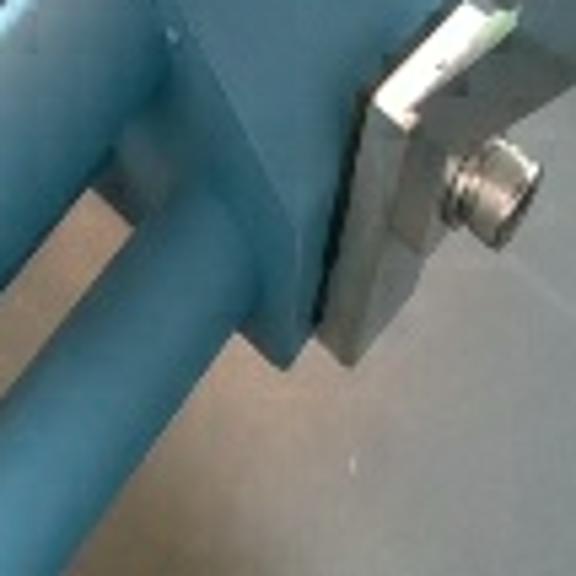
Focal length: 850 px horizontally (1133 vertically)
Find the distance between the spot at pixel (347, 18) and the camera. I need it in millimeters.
127 mm
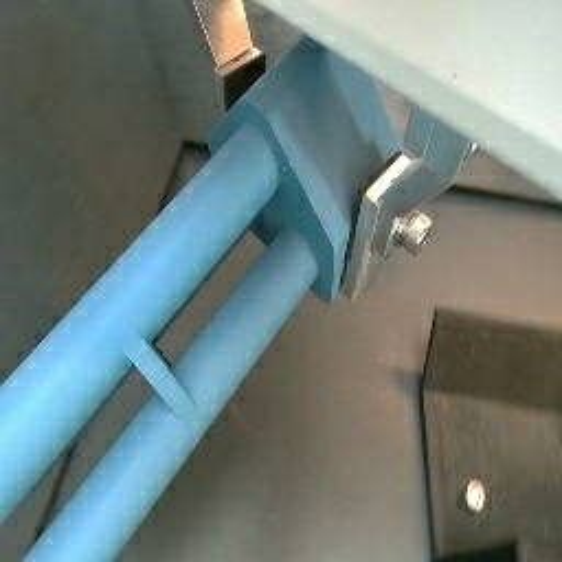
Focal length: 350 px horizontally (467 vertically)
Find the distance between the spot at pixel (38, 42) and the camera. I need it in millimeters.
222 mm
